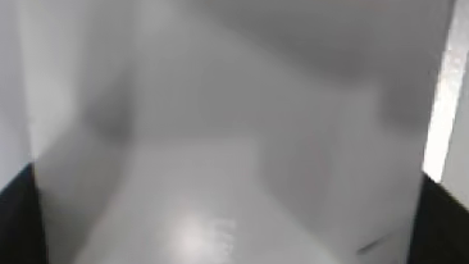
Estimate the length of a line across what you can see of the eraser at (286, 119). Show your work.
Physical span ≈ 6.0 cm
Edge pixels: (32, 119), (427, 119)
Span in the image = 427 - 32 = 395 px
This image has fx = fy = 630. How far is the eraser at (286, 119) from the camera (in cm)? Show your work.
Depth = focal length × physical span / span in the image = 630 × 6.0 / 395 = 9.6 cm
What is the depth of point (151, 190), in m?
0.102
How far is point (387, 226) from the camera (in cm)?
10.1
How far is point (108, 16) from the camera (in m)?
0.091
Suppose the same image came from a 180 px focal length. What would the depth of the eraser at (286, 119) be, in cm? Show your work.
Depth = focal length × physical span / span in the image = 180 × 6.0 / 395 = 2.7 cm
